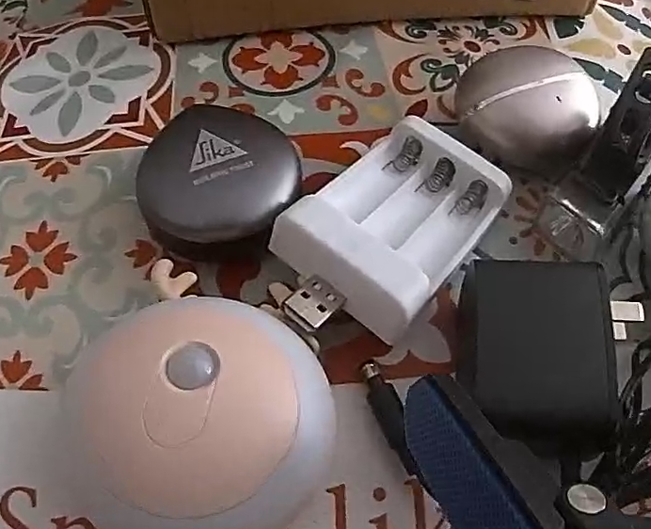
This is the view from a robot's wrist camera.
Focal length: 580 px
Estimate depth: the round pink night light at (200, 438). Roughly is fine. -> 5 inches
Give an estimate of the distance between the round pink night light at (200, 438) and pixel (307, 445). Roughly is fine. -> 1 inch
Order pixel (646, 298) and pixel (413, 33) by distance to the camera: which is closest? -> pixel (646, 298)
Give the depth of pixel (404, 320) relative to the camera. Roughly is fine. -> 6 inches
does pixel (450, 519) sit further than 1.6 inches away from the lens
(yes/no) -> yes
How far does the camera sit from pixel (402, 84)? Roughly is fine. -> 9 inches
What's the depth to pixel (392, 424)? Roughly is fine. -> 6 inches
